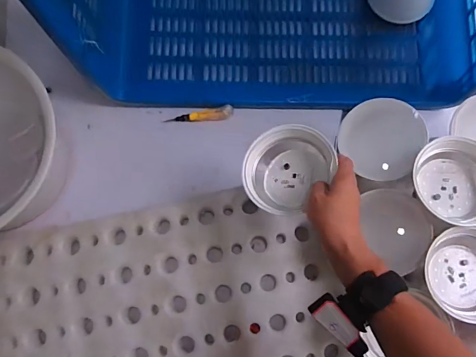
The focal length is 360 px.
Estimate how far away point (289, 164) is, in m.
0.429
